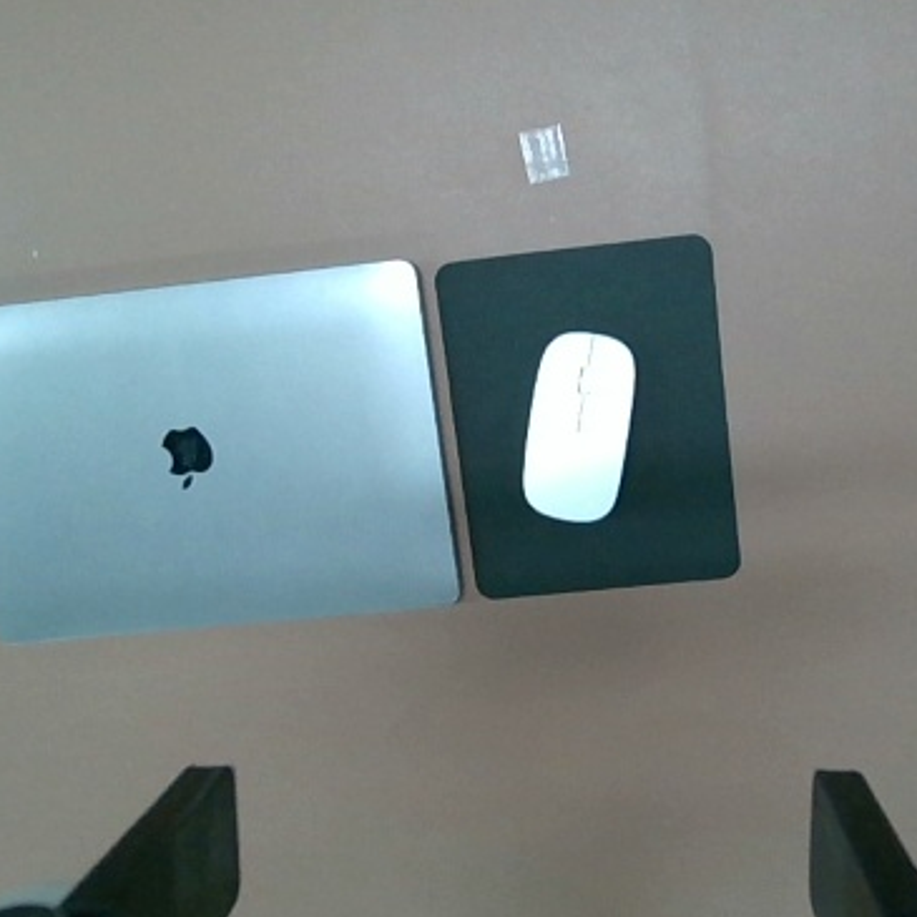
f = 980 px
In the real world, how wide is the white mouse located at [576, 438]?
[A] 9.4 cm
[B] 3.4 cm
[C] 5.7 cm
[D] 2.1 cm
[C]
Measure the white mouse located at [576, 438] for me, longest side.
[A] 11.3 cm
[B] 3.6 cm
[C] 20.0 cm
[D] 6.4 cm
[A]
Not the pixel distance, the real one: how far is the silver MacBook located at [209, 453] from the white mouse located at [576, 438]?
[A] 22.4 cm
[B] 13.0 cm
[A]
